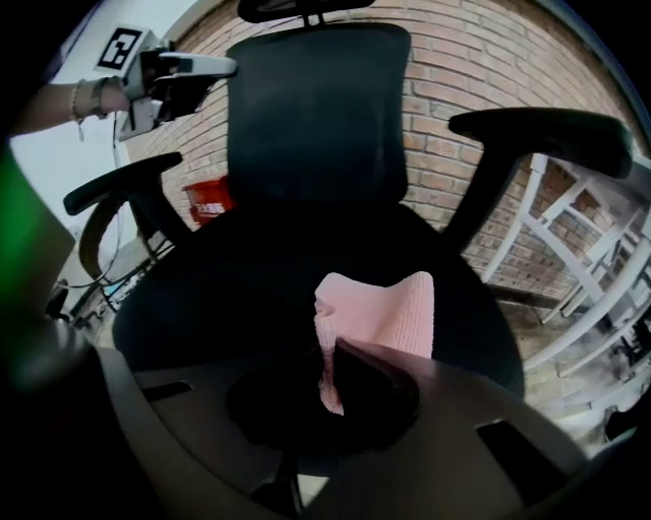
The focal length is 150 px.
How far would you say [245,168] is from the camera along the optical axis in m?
0.348

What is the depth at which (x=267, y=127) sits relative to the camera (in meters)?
0.310

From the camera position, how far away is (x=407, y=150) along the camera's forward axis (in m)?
0.423

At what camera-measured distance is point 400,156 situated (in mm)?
319

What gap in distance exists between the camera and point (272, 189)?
37.9 centimetres

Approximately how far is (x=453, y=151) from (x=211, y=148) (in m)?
1.100

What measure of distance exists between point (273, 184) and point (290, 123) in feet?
0.562

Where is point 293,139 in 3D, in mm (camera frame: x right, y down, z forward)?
(-88, -309, 325)

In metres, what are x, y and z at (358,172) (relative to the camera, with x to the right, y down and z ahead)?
(0.076, -0.223, 0.349)

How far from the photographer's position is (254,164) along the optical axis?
1.127 ft

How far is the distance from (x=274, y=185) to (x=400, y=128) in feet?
1.176

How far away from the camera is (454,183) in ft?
1.399

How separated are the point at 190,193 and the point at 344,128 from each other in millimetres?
750

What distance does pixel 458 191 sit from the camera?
0.436 meters

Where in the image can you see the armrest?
(122, 183)
